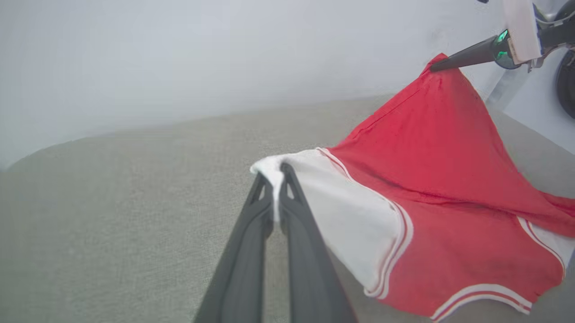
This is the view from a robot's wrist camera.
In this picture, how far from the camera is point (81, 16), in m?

About 0.433 m

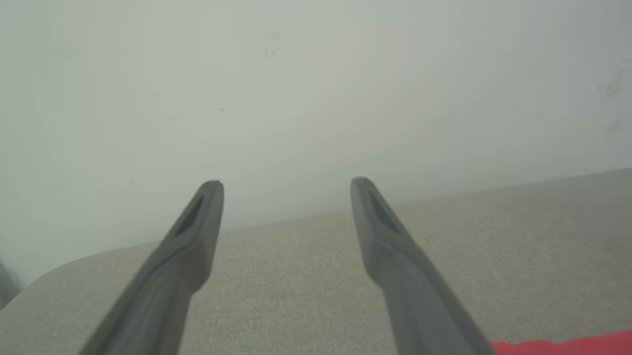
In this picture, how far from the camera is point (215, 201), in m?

About 0.094 m

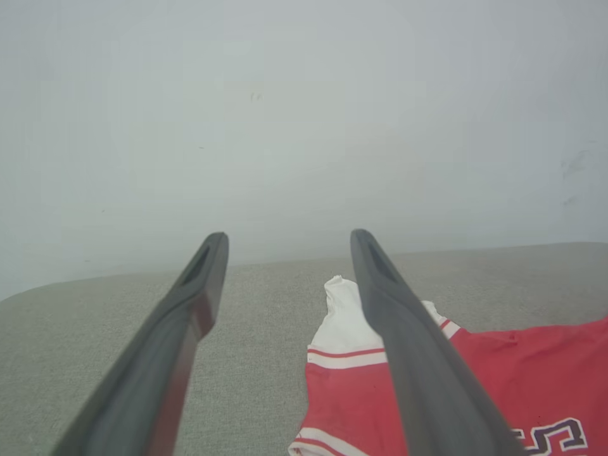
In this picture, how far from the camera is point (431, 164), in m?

About 0.654 m

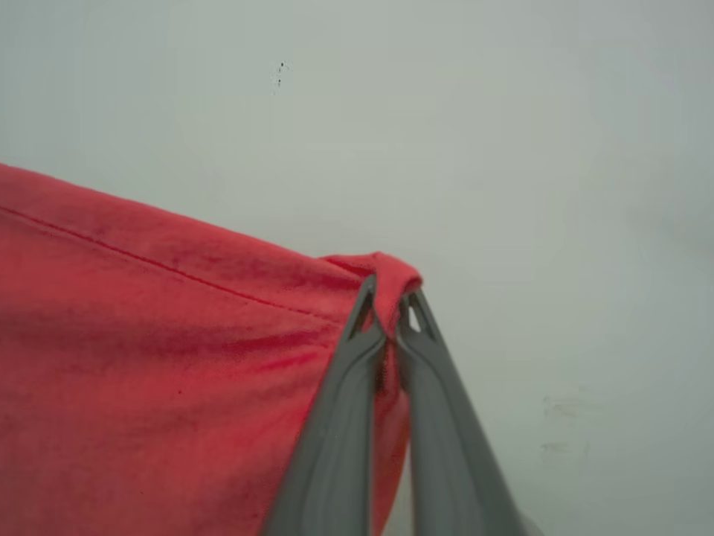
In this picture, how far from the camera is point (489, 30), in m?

About 0.467 m

